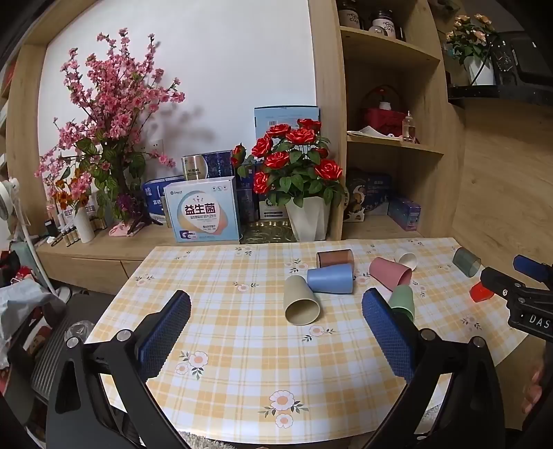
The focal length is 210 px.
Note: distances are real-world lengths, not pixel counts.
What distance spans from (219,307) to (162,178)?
0.848m

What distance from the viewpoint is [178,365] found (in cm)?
31.4

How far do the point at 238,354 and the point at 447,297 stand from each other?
0.540 m

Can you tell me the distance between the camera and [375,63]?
0.644 m

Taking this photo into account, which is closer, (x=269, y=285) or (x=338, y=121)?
(x=269, y=285)

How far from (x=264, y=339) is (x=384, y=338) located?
0.354 m

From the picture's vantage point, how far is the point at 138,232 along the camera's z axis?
940 mm

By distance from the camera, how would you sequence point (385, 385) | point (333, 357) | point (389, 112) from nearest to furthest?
1. point (385, 385)
2. point (333, 357)
3. point (389, 112)

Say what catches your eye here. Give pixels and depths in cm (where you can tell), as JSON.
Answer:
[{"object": "pink blossom arrangement", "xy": [104, 138], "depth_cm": 67.2}, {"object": "red cup", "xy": [480, 294]}]

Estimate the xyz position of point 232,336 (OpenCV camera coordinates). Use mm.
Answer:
(-87, 219, 388)

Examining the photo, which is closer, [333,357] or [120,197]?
[333,357]

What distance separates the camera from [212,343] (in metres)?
0.372

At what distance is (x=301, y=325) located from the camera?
41.0 cm

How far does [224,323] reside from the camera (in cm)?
42.0

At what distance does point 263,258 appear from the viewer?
651 millimetres

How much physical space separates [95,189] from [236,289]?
112.6 centimetres

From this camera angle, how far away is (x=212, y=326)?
16.30 inches

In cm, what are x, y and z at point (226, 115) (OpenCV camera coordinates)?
(-22.8, -53.5, 87.6)
